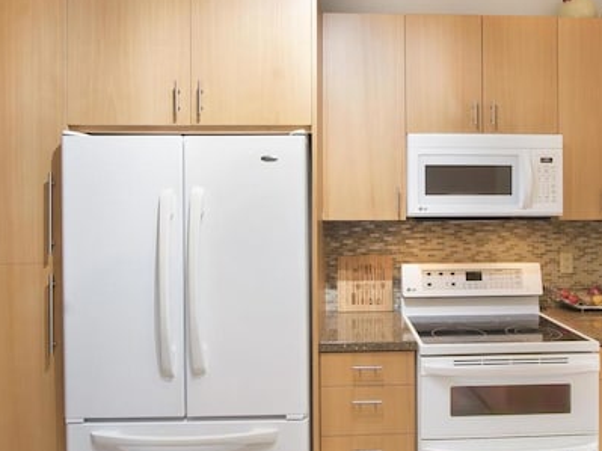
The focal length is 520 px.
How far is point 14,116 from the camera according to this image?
213 cm

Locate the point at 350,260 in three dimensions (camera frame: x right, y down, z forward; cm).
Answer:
(25, 17, 258)

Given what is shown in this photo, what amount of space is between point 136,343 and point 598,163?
211 cm

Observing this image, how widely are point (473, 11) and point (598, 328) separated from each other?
168 cm

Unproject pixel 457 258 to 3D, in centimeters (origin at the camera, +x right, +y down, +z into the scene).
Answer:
(81, 17, 260)

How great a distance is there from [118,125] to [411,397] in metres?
1.55

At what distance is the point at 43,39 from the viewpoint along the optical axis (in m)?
2.11

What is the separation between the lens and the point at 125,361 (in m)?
2.00

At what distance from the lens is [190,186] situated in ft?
6.43

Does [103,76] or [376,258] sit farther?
[376,258]

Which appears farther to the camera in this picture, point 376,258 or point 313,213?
point 376,258

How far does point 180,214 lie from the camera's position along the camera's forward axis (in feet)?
6.42

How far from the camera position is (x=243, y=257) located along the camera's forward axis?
1.95m

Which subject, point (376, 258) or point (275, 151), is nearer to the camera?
point (275, 151)

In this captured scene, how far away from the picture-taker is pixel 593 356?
190 cm

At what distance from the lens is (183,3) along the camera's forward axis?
206cm

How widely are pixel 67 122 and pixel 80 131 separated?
6cm

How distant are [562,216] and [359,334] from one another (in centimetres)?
108

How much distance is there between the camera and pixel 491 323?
234 cm

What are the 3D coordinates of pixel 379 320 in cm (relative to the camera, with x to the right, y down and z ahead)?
(37, 44, 239)

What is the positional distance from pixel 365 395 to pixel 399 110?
123 centimetres
